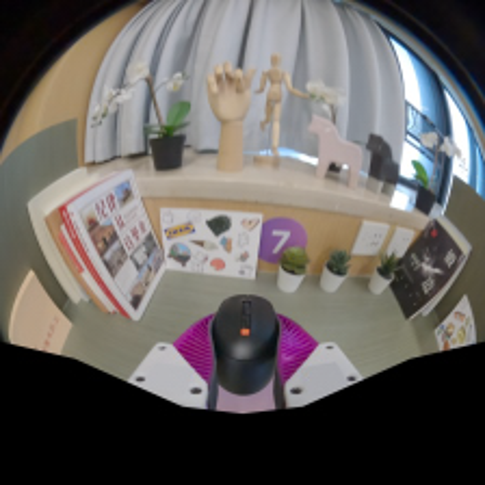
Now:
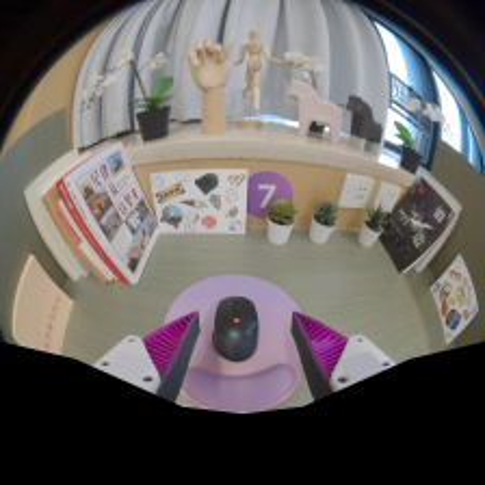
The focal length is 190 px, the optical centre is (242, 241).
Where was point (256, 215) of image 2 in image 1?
[267, 260]
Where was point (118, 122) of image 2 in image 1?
[131, 142]
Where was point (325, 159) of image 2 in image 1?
[343, 206]
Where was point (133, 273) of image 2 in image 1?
[135, 310]
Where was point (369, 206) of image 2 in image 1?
[382, 253]
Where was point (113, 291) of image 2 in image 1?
[114, 323]
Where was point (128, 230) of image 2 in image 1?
[133, 265]
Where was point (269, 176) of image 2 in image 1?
[284, 222]
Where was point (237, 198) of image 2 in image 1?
[249, 242]
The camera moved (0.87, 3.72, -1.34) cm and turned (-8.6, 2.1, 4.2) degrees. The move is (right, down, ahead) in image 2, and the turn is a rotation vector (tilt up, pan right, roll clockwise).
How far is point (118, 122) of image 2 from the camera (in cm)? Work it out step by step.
Match in image 1: (131, 142)
Lens distortion: too large to triangulate
Estimated depth ~ 41.3 cm
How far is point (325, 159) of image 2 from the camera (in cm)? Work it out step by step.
Match in image 1: (343, 206)
Lens distortion: too large to triangulate
Estimated depth ~ 34.6 cm
